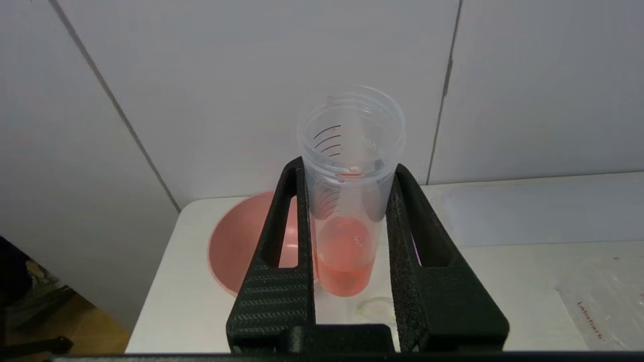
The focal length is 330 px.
Query: Which is at a greater distance from the camera, pixel <462, 141> or pixel <377, 61>?
Result: pixel <462, 141>
Query: Find which of pixel <49, 151> and pixel <561, 28> lies farther from the camera.
Result: pixel <49, 151>
Query: How far off is pixel <441, 128> from whoever took this picture? (in mm) Digits only.
Result: 432
Query: Pixel <85, 197> is how far from the camera? (in mm) Digits only.
Result: 529
Query: What depth does the camera see pixel <105, 160> at? (in mm) Digits only.
Result: 464
